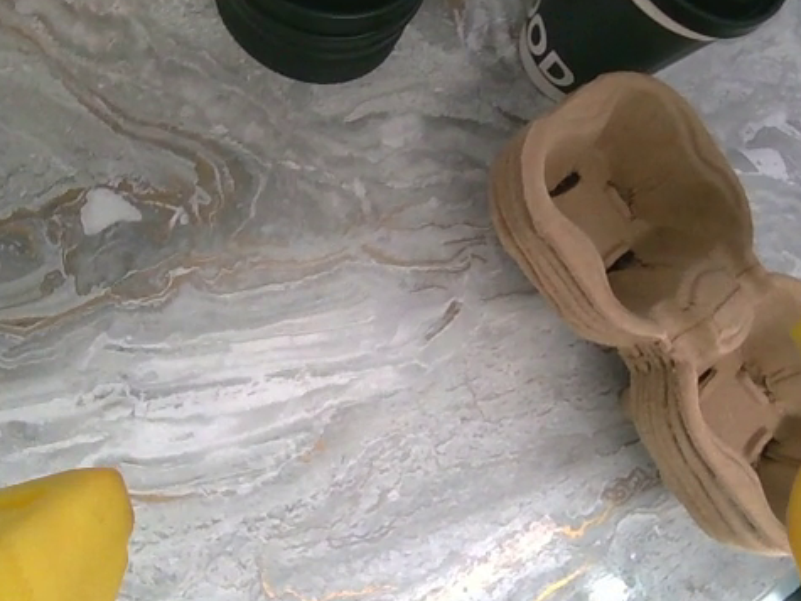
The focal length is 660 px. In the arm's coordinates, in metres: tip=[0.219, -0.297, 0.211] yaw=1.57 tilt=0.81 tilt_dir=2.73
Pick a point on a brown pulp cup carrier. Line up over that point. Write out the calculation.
Brown pulp cup carrier: pixel (619, 208)
Where the gripper would land: (271, 465)
Offset right in the image: about 0.150 m
Offset up in the image: about 0.117 m
Image right, in the arm's axes = (cos(yaw), sin(yaw)) = (cos(1.57), sin(1.57)) = (0.001, 1.000)
Image up, in the arm's axes = (-sin(yaw), cos(yaw)) = (-1.000, 0.001)
Move = offset right * image right + offset up * image up = 0.150 * (0.001, 1.000) + 0.117 * (-1.000, 0.001) = (-0.117, 0.150) m
Goal = tip + move = (0.219, -0.297) + (-0.117, 0.150) = (0.102, -0.147) m
Length of the move = sqrt((-0.117)^2 + 0.150^2) = 0.190 m
Already lined up (within 0.02 m)? 0.190 >= 0.02, so no
